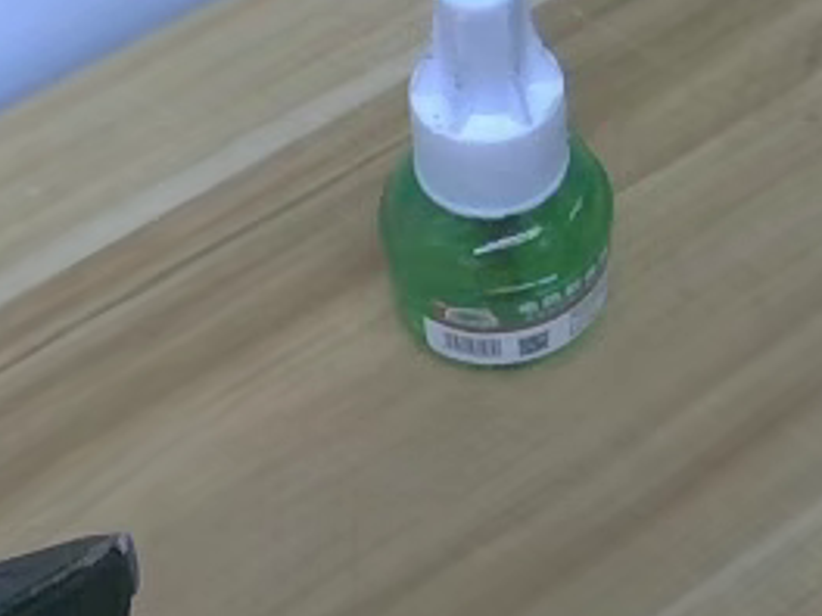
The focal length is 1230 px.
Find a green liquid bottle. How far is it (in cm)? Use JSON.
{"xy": [496, 203], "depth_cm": 21.1}
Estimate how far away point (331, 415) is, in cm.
24.8
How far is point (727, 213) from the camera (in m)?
0.265
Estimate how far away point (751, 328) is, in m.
0.251
